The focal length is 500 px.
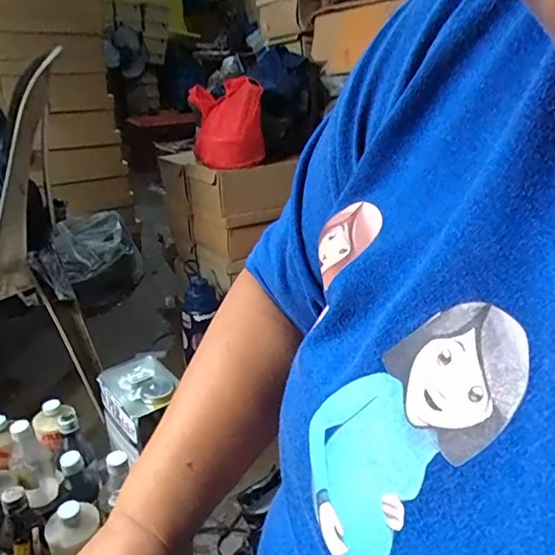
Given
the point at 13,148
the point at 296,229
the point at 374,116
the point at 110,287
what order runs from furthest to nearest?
the point at 110,287, the point at 13,148, the point at 296,229, the point at 374,116

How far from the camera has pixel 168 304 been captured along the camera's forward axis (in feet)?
5.335

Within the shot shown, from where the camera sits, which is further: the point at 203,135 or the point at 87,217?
the point at 87,217

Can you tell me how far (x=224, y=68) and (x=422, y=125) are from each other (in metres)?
2.710

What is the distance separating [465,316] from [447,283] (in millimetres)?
13

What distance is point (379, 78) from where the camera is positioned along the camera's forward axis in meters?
0.224

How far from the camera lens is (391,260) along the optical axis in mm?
194

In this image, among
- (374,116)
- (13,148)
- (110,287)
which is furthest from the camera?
(110,287)

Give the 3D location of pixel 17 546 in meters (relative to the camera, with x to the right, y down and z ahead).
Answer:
(-0.338, 0.351, 0.648)

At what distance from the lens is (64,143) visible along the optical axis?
1635 mm

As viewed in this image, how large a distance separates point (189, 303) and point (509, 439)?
38.79 inches

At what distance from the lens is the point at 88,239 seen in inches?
63.25

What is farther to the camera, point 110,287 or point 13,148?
point 110,287

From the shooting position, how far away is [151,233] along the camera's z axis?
7.002 ft

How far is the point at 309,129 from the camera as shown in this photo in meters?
1.232

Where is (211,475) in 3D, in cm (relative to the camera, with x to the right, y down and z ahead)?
(-4.0, 12.0, 30.3)

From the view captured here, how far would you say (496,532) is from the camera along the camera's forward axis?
0.126 metres

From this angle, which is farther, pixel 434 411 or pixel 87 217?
pixel 87 217

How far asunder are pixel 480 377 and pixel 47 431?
94.4 cm

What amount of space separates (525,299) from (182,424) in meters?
0.236

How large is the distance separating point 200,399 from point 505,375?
22.3cm

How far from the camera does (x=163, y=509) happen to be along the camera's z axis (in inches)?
11.31

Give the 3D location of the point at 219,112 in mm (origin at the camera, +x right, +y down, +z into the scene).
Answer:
(-128, -364, 1094)
